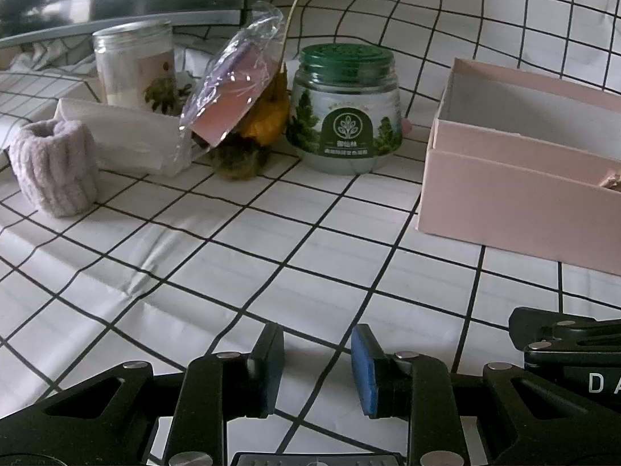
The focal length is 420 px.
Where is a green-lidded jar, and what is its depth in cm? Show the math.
Pixel: (344, 117)
Endpoints: (291, 108), (400, 108)
Span in the image = 400 - 291 = 109 px
Actual span: about 7.2 cm
Distance from the camera = focal length * actual span / span in the image = 420 * 7.2 / 109 = 27.7 cm
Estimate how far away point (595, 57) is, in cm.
32.7
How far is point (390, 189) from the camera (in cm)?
27.3
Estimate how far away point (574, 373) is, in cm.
10.0
